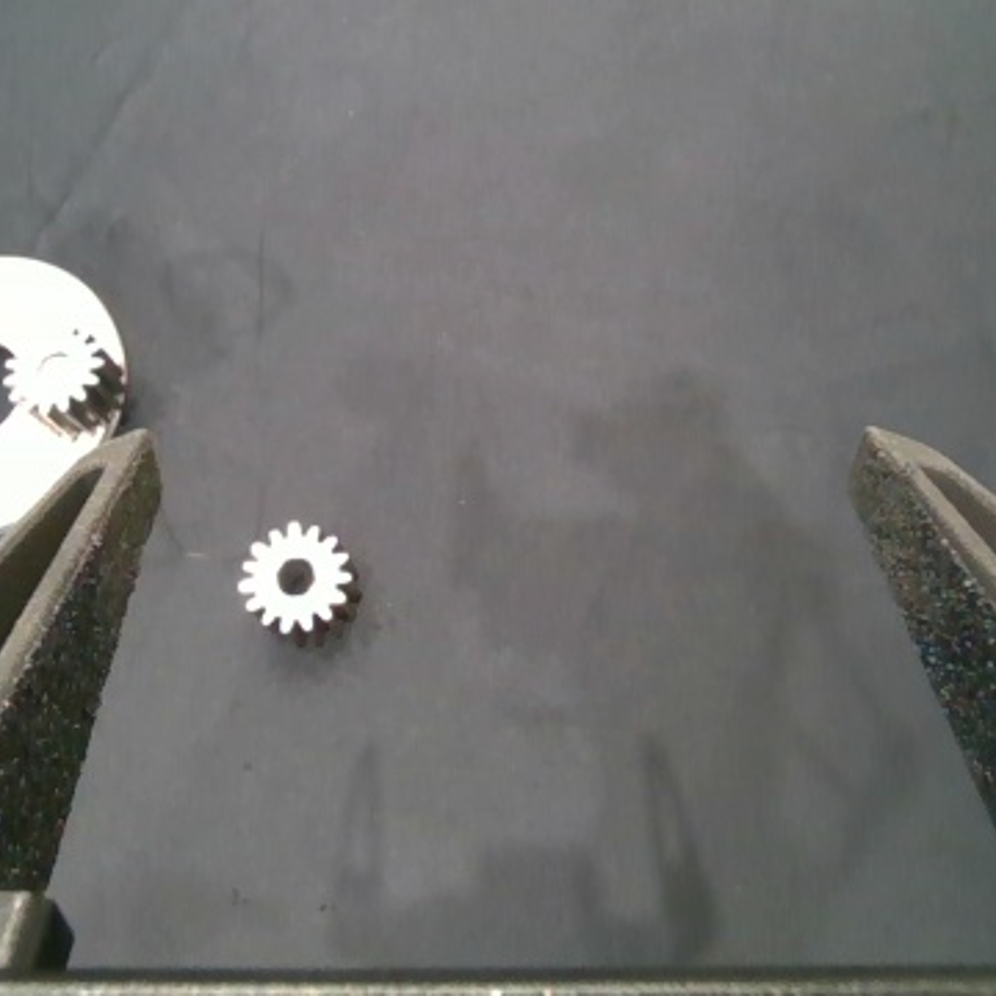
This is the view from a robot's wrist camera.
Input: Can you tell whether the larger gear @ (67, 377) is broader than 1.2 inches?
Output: yes
